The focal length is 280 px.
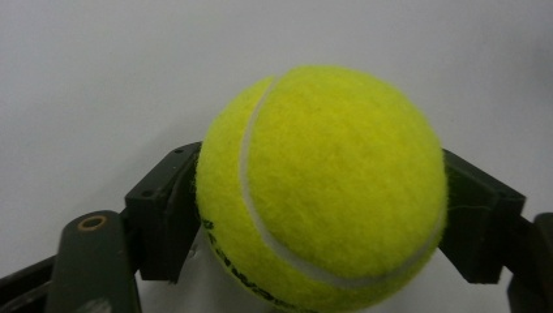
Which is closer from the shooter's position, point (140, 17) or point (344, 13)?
point (140, 17)

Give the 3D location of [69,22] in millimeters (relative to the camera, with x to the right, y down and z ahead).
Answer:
(-99, -64, 134)

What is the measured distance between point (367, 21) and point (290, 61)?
0.198 feet

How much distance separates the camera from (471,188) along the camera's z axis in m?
0.077

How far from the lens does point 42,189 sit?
0.102 m

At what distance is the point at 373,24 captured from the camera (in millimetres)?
166

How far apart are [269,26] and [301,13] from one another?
2.3 cm

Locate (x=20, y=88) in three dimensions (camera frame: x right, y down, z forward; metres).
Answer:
(-0.107, -0.029, 0.117)

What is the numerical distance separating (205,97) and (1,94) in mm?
81

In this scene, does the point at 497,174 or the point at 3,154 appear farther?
the point at 497,174

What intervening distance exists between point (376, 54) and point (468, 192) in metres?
0.103

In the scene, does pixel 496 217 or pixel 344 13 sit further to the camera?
pixel 344 13

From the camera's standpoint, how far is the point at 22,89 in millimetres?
117

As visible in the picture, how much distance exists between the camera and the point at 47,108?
0.377 ft

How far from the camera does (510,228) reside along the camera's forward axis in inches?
2.76

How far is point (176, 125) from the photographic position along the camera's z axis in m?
0.121

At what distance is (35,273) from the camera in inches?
2.42

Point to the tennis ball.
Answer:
(322, 189)
